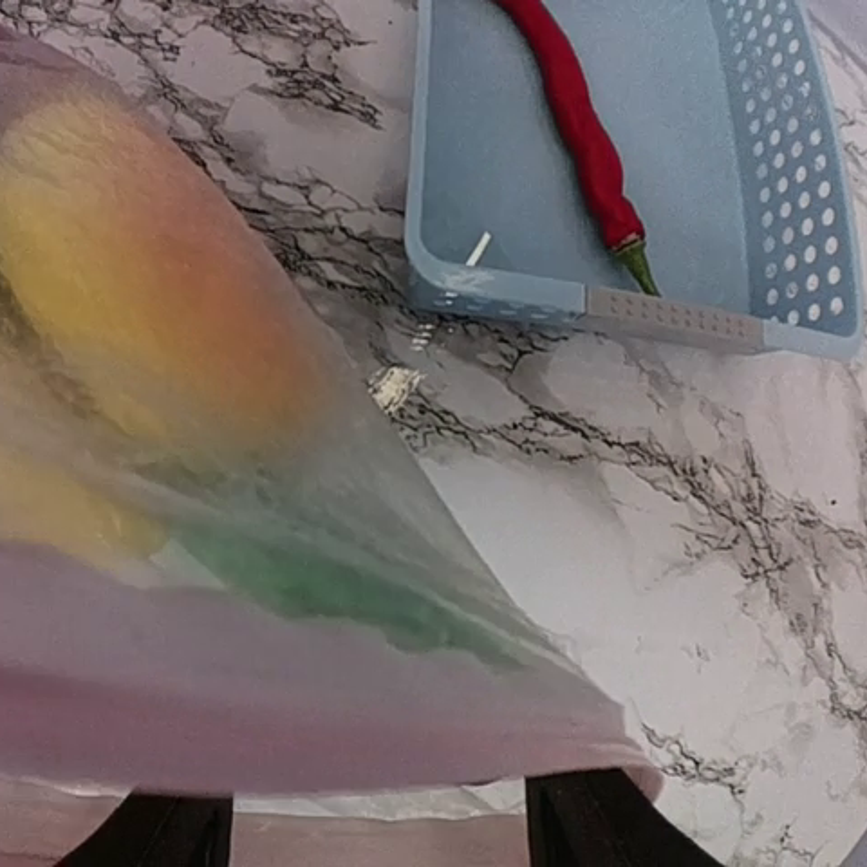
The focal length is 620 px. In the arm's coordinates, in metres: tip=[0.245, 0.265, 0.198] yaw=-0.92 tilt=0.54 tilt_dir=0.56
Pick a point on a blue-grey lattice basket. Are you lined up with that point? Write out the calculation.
Blue-grey lattice basket: at (710, 91)
Spot straight below the gripper: (349, 573)
Offset right in the picture ≈ 0.221 m
Offset up in the picture ≈ 0.270 m
Picture right, in the arm's axes = (cos(yaw), sin(yaw)) = (cos(-0.92), sin(-0.92)) = (0.606, -0.796)
Picture up, in the arm's axes = (-sin(yaw), cos(yaw)) = (0.796, 0.606)
Move = offset right · picture right + offset up · picture up = 0.221 · (0.606, -0.796) + 0.270 · (0.796, 0.606) = (0.349, -0.012) m
Goal = tip + move = (0.245, 0.265) + (0.349, -0.012) = (0.594, 0.253) m
Length of the move = √(0.349² + (-0.012)²) = 0.349 m
Lined up (within 0.02 m)? 0.349 ≥ 0.02, so no
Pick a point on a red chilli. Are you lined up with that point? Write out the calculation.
Red chilli: at (589, 145)
Spot straight below the gripper: (349, 573)
Offset right in the picture ≈ 0.121 m
Offset up in the picture ≈ 0.207 m
Picture right, in the arm's axes = (cos(yaw), sin(yaw)) = (cos(-0.92), sin(-0.92)) = (0.606, -0.796)
Picture up, in the arm's axes = (-sin(yaw), cos(yaw)) = (0.796, 0.606)
Move = offset right · picture right + offset up · picture up = 0.121 · (0.606, -0.796) + 0.207 · (0.796, 0.606) = (0.238, 0.029) m
Goal = tip + move = (0.245, 0.265) + (0.238, 0.029) = (0.483, 0.294) m
Length of the move = √(0.238² + 0.029²) = 0.240 m
Lined up (within 0.02 m)? 0.240 ≥ 0.02, so no
